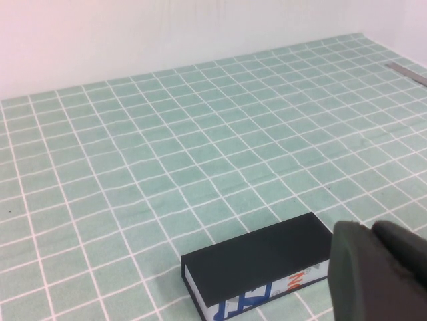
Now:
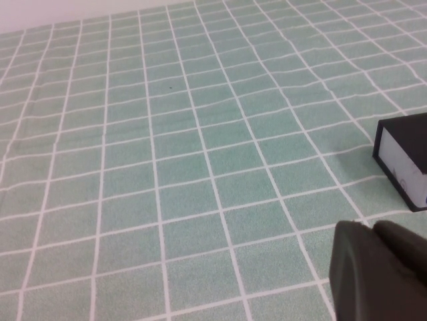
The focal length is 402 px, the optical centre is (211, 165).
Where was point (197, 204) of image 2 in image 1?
out of view
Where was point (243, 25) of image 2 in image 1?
[79, 131]
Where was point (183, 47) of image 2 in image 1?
[20, 159]
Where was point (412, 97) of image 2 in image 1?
[212, 213]
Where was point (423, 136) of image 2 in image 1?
[209, 270]
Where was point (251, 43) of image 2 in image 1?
[86, 154]
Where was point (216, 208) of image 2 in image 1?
out of view
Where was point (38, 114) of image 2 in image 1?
out of view
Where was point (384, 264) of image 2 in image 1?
on the gripper
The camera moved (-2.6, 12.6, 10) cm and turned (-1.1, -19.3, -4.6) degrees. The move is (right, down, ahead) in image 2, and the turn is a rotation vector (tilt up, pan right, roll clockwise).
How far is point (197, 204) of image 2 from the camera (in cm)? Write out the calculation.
Same point in image 1: out of view, so can't triangulate
Depth by eye ≈ 32.2 cm
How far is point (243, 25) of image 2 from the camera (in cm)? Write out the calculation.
Same point in image 1: (79, 131)
Lens distortion: small
With the camera's turn undone = (79, 131) rotated by (1.1, 19.3, 4.6) degrees = (222, 120)
Disparity in y = 120 − 25 = 95 px
Pixels from centre = 120 − 165 = -45 px
Depth = (focal length × move down − pixels from centre × move ahead) / disparity = (402 × 12.6 − (-45) × 10) / 95 = (5065.2 − (-450)) / 95 = 5515.2 / 95 = 58.1 cm
